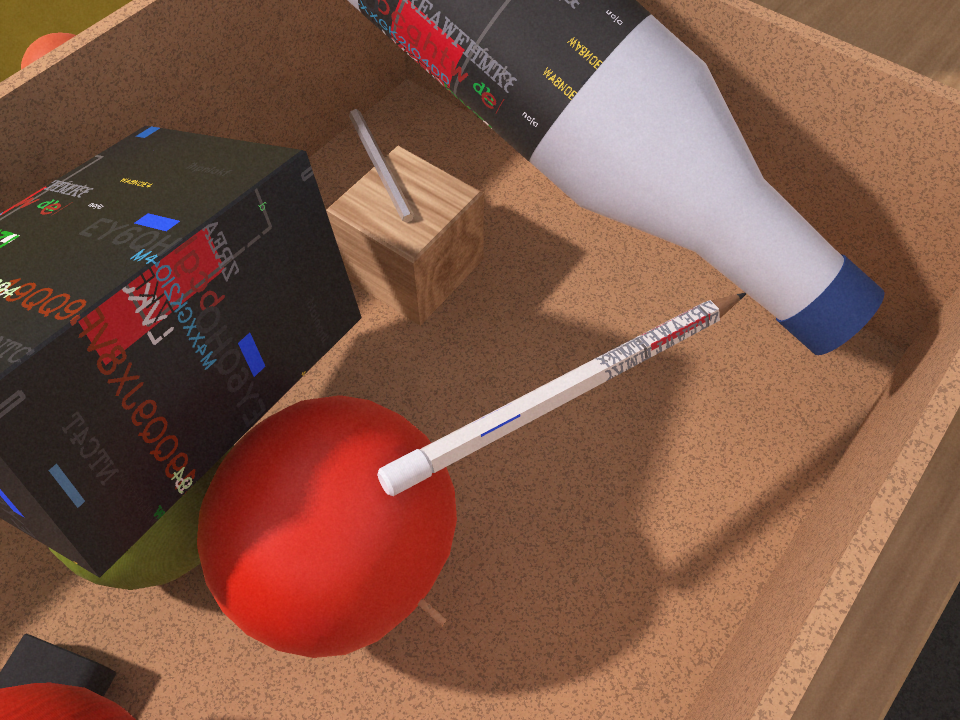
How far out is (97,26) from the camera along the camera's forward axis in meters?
0.291

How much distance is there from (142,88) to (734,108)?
0.759 feet

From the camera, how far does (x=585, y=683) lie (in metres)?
0.286

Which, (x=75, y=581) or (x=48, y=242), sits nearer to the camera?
(x=48, y=242)

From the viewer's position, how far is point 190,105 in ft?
1.109

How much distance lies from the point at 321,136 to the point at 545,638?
26.8cm

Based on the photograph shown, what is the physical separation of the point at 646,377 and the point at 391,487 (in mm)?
160

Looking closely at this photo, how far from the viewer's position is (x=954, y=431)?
34.1 centimetres

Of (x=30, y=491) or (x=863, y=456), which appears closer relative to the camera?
(x=30, y=491)

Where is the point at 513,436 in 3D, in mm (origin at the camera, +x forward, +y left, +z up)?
(336, -14, -31)

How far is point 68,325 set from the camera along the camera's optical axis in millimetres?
192

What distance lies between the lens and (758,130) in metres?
0.327

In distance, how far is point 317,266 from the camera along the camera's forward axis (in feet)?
0.848

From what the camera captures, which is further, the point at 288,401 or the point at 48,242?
the point at 288,401

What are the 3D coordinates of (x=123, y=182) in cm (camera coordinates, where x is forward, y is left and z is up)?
(24.6, 10.7, 5.3)

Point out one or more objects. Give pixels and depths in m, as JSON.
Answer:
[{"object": "bottle", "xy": [634, 141], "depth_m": 0.246}, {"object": "pencil", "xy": [548, 397], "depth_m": 0.245}]

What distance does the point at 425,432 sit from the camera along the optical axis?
337 millimetres
